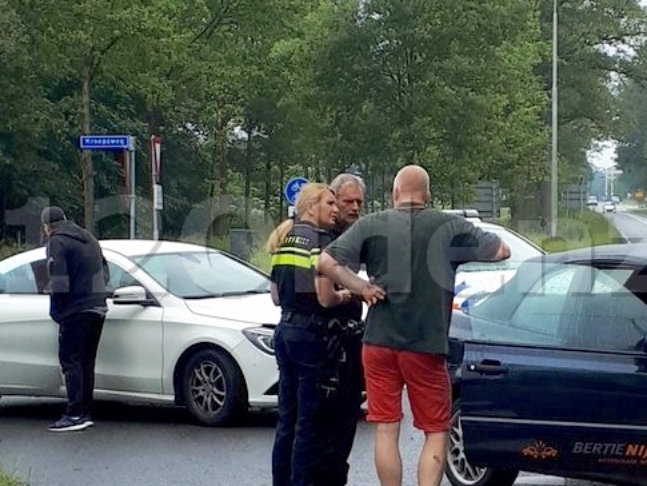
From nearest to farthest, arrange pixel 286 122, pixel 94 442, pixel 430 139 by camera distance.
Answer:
pixel 94 442
pixel 430 139
pixel 286 122

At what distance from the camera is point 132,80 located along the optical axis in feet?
150

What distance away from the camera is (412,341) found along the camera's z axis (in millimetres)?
8840

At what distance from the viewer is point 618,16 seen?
66483mm

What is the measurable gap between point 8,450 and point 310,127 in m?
25.8

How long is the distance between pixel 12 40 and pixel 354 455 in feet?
96.2

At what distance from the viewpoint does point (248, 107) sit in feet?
197

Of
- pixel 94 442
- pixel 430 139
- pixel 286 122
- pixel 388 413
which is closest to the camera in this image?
pixel 388 413

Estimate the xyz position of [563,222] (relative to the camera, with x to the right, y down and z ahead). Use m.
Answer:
(8.05, -0.69, 60.23)

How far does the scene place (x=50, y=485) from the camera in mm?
11585

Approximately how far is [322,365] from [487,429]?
1101 millimetres

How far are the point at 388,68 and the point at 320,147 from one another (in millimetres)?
2312

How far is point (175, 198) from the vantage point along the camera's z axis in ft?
211

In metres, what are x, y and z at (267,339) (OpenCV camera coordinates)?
(-0.43, 0.74, 13.98)

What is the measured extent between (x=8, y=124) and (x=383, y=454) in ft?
124

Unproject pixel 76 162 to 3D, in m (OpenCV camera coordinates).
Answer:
(-8.23, -2.71, 61.47)

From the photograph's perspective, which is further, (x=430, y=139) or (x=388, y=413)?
(x=430, y=139)

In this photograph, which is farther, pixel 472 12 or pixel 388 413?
pixel 472 12

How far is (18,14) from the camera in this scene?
41.5m

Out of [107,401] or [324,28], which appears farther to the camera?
[324,28]

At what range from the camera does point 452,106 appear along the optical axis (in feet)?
120

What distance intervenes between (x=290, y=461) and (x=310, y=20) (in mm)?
29457

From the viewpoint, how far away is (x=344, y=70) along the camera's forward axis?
123 feet
